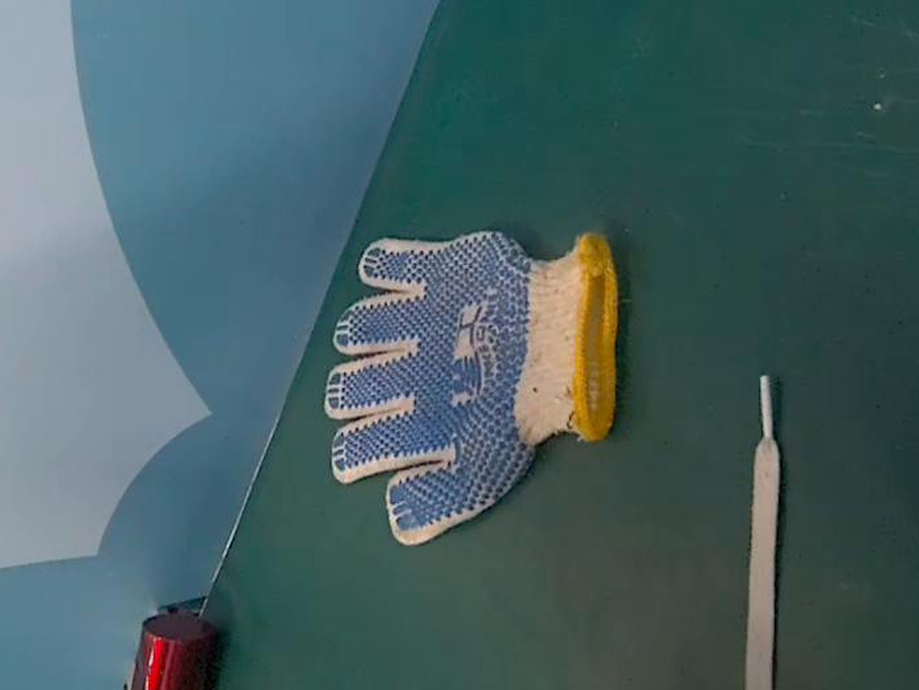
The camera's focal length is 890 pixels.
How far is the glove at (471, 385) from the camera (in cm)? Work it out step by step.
Physical span ≈ 12.2 cm
Edge pixels: (471, 235), (471, 517)
Apparent span = 517 − 235 = 282 px
Distance = focal length × physical span / apparent span = 890 × 12.2 / 282 = 38.5 cm
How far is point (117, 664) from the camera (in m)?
0.678
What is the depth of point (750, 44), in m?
0.323
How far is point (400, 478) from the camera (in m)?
0.429
